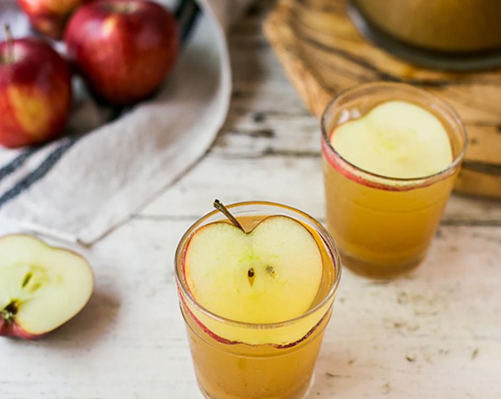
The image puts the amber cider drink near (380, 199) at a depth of 54 cm.
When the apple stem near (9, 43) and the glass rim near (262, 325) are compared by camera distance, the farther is the apple stem.
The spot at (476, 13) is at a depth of 63 cm.
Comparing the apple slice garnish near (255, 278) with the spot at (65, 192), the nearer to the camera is the apple slice garnish near (255, 278).
